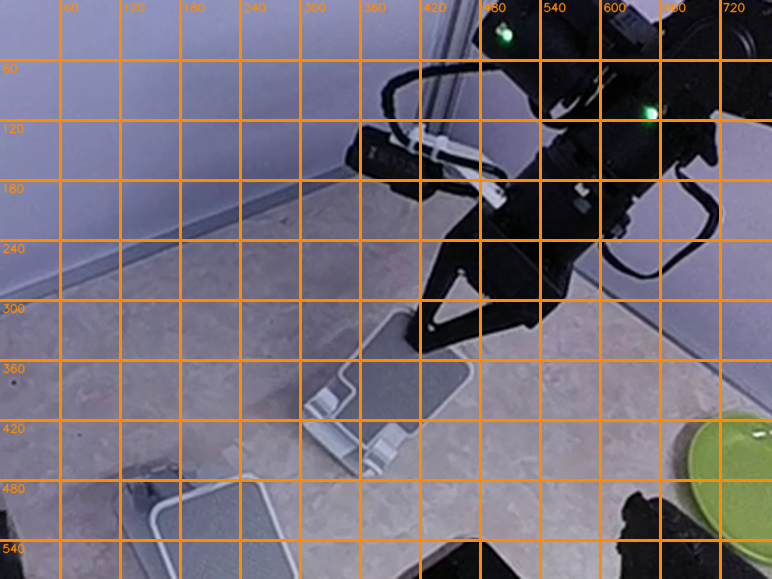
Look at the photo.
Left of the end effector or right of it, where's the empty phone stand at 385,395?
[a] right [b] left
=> a
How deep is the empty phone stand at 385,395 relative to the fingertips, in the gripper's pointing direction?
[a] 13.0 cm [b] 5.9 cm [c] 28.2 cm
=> c
